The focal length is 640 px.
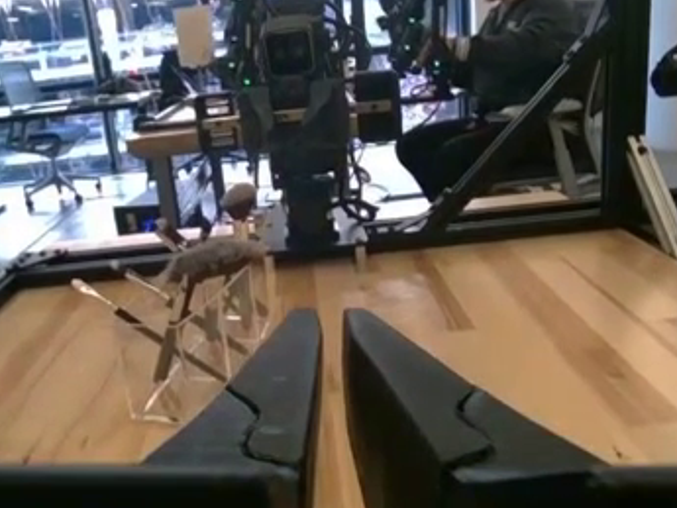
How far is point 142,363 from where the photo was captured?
0.56 meters

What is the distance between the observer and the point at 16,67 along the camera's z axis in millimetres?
3980

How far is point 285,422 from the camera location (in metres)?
0.07

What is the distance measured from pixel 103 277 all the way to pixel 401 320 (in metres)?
0.39

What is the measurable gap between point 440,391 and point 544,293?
592 millimetres

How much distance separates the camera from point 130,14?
3.92 meters

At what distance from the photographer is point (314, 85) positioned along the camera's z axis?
59.5cm

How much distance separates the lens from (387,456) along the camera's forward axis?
0.08m

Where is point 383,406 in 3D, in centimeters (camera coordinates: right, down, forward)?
(0.5, 1.9, 8.1)

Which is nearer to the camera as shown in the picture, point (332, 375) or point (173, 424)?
point (173, 424)

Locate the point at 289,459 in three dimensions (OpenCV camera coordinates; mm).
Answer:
(-5, 19, 60)

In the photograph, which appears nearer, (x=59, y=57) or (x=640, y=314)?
(x=640, y=314)

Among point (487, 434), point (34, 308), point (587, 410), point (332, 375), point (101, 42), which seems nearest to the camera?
point (487, 434)

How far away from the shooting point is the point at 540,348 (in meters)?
0.54

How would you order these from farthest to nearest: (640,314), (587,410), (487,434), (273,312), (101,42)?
(101,42) → (273,312) → (640,314) → (587,410) → (487,434)

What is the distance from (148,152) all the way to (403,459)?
6.590 feet

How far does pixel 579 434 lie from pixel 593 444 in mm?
11

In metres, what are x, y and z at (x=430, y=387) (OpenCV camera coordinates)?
(0.011, 0.016, 0.078)

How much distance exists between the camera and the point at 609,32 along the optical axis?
2.357 ft

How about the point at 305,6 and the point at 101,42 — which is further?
the point at 101,42

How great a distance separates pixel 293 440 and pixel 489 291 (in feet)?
2.00

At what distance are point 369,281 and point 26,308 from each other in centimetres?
39.6

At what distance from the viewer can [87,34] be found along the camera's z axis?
3938mm
